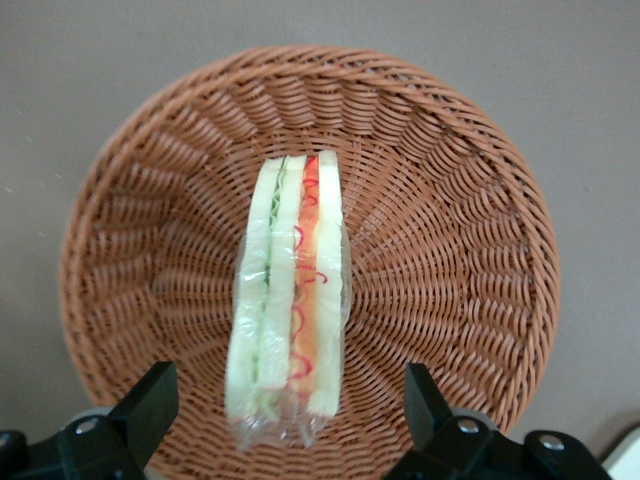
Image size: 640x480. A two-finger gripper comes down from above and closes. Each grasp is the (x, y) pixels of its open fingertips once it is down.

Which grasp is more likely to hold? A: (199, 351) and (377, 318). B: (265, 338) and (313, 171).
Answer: A

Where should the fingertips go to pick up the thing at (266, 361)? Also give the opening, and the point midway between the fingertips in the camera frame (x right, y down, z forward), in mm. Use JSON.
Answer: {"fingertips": [[212, 358], [366, 308]], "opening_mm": 78, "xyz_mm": [-16, 42, 185]}

